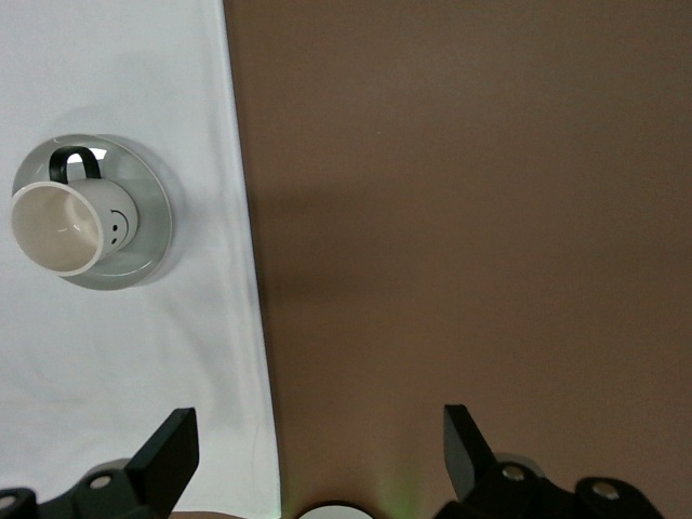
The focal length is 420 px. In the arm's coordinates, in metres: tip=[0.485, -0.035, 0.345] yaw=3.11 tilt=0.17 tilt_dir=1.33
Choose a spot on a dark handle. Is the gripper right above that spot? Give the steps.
Dark handle: at (58, 159)
Spot straight below the gripper: (346, 229)
Gap right in the picture ≈ -0.280 m
Gap up in the picture ≈ 0.086 m
Picture right, in the arm's axes = (cos(yaw), sin(yaw)) = (cos(3.11), sin(3.11)) = (-1.000, 0.032)
Picture up, in the arm's axes = (-sin(yaw), cos(yaw)) = (-0.032, -1.000)
Move = gap right · picture right + gap up · picture up = -0.280 · (-1.000, 0.032) + 0.086 · (-0.032, -1.000) = (0.277, -0.095) m
Target = tip + move = (0.485, -0.035) + (0.277, -0.095) = (0.762, -0.130) m
Length of the move = √(0.277² + (-0.095)²) = 0.293 m
Lined up (within 0.02 m)? 0.293 ≥ 0.02, so no
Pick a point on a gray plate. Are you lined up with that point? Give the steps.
Gray plate: at (135, 262)
Spot straight below the gripper: (346, 229)
Gap right in the picture ≈ -0.256 m
Gap up in the picture ≈ -0.038 m
Picture right, in the arm's axes = (cos(yaw), sin(yaw)) = (cos(3.11), sin(3.11)) = (-1.000, 0.032)
Picture up, in the arm's axes = (-sin(yaw), cos(yaw)) = (-0.032, -1.000)
Move = gap right · picture right + gap up · picture up = -0.256 · (-1.000, 0.032) + (-0.038) · (-0.032, -1.000) = (0.257, 0.030) m
Target = tip + move = (0.485, -0.035) + (0.257, 0.030) = (0.742, -0.005) m
Length of the move = √(0.257² + 0.030²) = 0.259 m
Lined up (within 0.02 m)? 0.259 ≥ 0.02, so no
